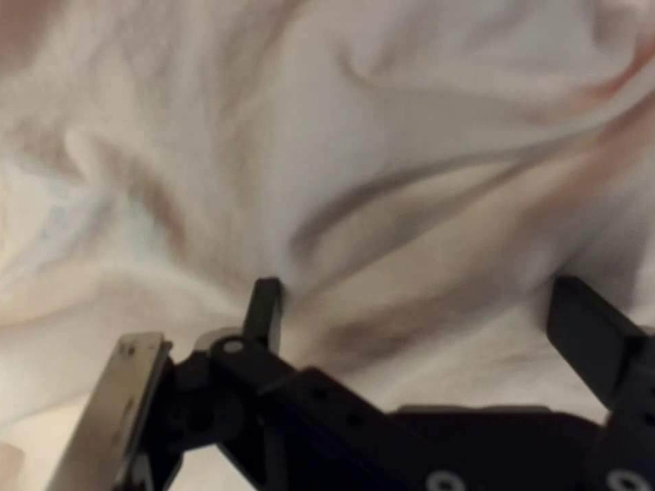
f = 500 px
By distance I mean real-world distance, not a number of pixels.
Can you measure the point at (621, 275) to the point at (432, 314)? Roughly is fine. Say it as you would aloud.
Answer:
six centimetres
Can you measure the point at (26, 227) to the point at (155, 298)? Roughly is fine. Say it as you would aloud.
Answer:
five centimetres
Can you measure the point at (540, 307) to the point at (8, 28)? Roughly is fine. Say it as you would aloud.
Answer:
eighteen centimetres
What's the z-distance of the point at (421, 50) from the camera? Roughly is fine. Say it as you would aloud.
Answer:
fourteen centimetres
Say the depth of the point at (155, 298). Roughly is fine. Say it as you would aloud.
Answer:
seventeen centimetres
How far is the point at (8, 28) from where the picture was taken? Roughly is fine. Say it as you would aloud.
Answer:
fourteen centimetres
Camera distance of the point at (26, 227)? Roughly is fine. Say it as you would aloud.
Answer:
seventeen centimetres
At what distance from the camera does the point at (540, 307) appear? Roughly is fine. Say it as you would aloud.
Answer:
sixteen centimetres
